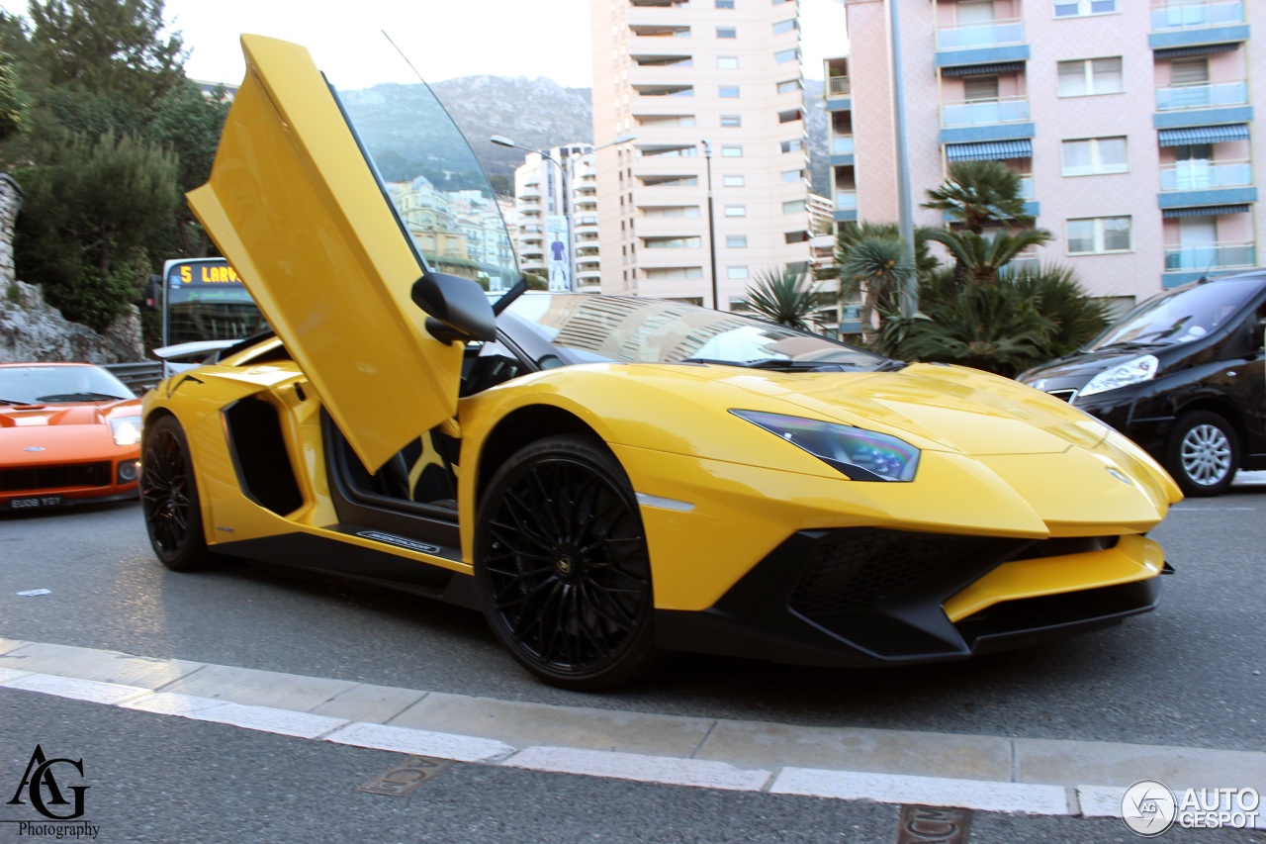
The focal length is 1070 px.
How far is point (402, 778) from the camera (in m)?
2.342
